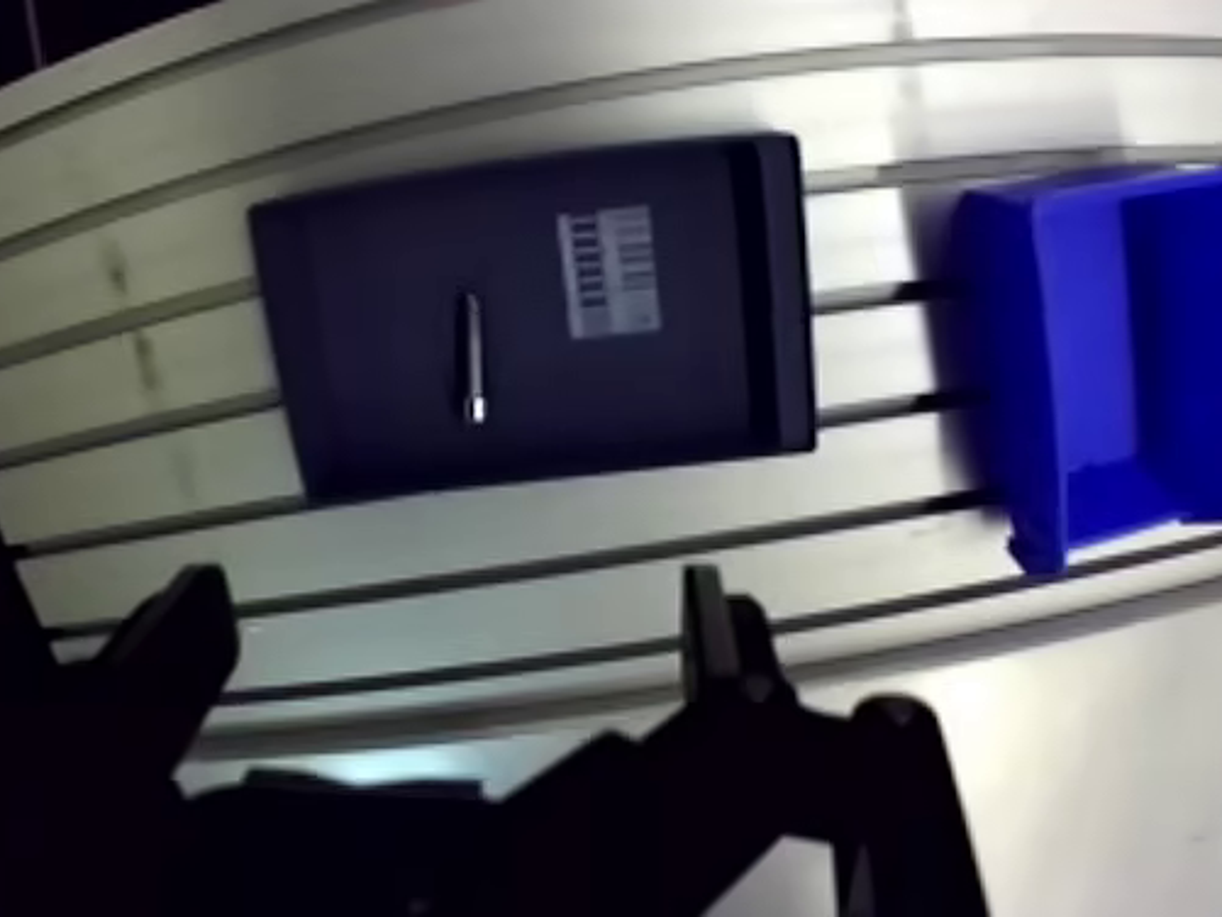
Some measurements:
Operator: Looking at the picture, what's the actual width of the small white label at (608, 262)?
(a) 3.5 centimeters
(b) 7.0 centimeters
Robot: a
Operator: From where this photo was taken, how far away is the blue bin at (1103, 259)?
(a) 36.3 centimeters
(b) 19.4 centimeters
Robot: a
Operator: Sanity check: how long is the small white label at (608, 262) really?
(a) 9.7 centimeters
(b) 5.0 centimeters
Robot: b
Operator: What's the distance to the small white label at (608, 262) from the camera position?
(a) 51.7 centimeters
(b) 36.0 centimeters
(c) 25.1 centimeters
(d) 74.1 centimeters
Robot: b
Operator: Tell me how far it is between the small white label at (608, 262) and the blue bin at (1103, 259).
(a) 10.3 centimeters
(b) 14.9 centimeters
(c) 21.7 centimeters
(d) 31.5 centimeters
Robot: c
